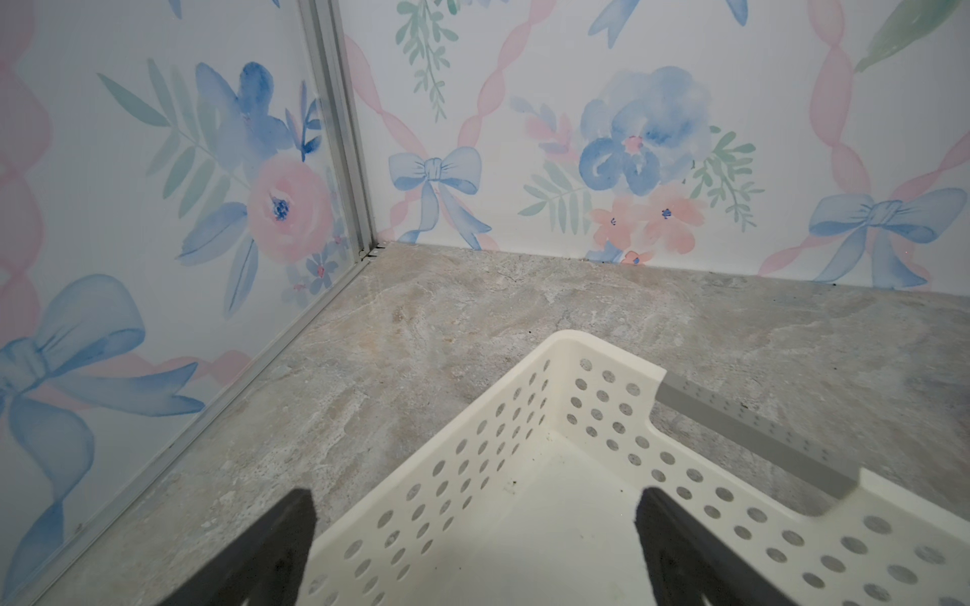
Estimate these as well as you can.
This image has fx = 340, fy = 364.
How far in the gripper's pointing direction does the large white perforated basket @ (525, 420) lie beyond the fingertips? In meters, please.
~0.106 meters

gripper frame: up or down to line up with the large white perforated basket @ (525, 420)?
down

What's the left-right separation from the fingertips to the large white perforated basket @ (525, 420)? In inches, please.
1.3 inches to the right

